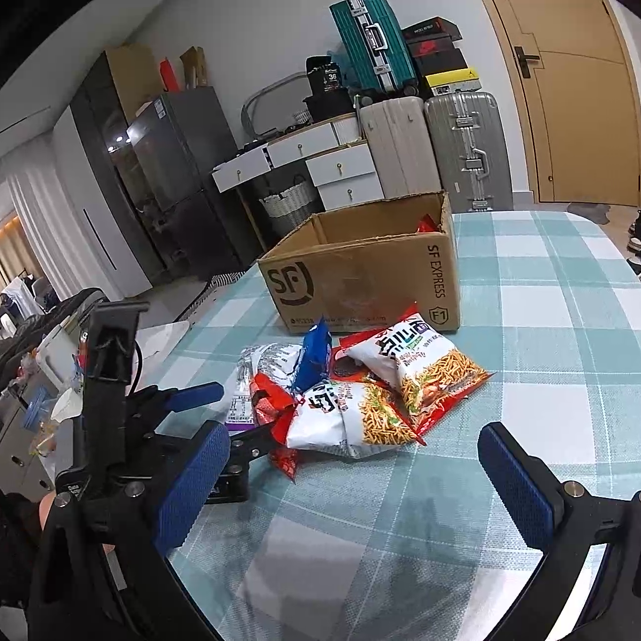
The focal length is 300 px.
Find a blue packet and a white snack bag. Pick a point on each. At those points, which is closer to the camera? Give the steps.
Blue packet: at (316, 345), depth ≈ 26.5 cm
White snack bag: at (346, 419), depth ≈ 20.7 cm
Depths: 20.7 < 26.5
Closer: white snack bag
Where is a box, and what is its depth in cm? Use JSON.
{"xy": [352, 266], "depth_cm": 29.7}
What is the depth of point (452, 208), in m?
1.502
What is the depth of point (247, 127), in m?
1.834
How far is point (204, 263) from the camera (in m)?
2.281
